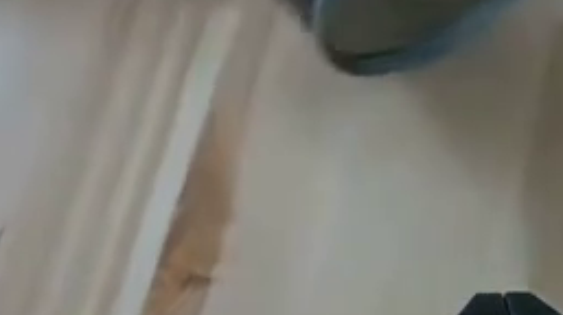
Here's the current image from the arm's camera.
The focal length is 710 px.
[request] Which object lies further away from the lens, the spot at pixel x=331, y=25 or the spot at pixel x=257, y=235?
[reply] spot at pixel x=257, y=235
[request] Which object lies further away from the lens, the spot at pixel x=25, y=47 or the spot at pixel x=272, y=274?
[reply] spot at pixel x=25, y=47
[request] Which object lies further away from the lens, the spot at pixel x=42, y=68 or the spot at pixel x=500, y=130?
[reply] spot at pixel x=42, y=68
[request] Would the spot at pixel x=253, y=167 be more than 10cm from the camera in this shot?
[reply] Yes
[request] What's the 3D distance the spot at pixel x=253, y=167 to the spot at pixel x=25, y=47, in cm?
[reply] 7.9
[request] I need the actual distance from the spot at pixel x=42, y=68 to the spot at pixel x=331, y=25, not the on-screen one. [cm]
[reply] 10.6
